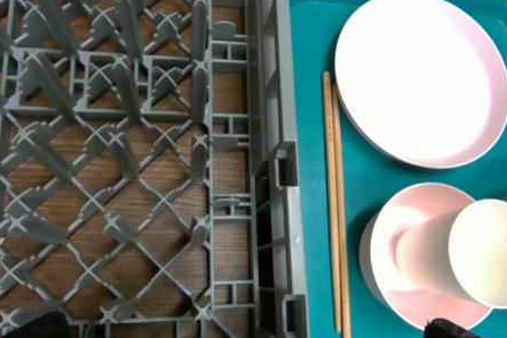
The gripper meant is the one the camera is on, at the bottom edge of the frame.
Please tell me the depth of the chopstick at pixel (327, 75) as seen from the camera. Use cm.

35.6

Please tell me the depth of the white cup at pixel (470, 253) as seen from the camera. Use cm.

25.3

Operator check: the chopstick at pixel (327, 75) left or right of TCP?

right

